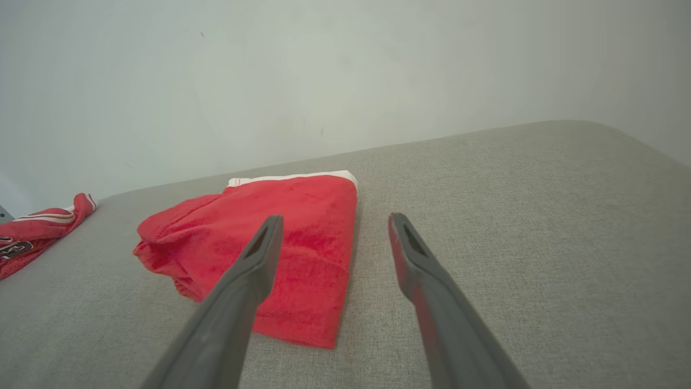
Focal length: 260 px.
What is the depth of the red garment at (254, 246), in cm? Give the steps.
Real size ~ 16.7 cm
Endpoints: (137, 229), (349, 261)
Size in the image = sqrt((349 - 137)**2 + (261 - 229)**2) = 214 px
Distance = focal length * real size / size in the image = 260 * 16.7 / 214 = 20.3 cm
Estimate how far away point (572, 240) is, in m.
0.201
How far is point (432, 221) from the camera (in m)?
0.251
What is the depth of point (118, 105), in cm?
62.8
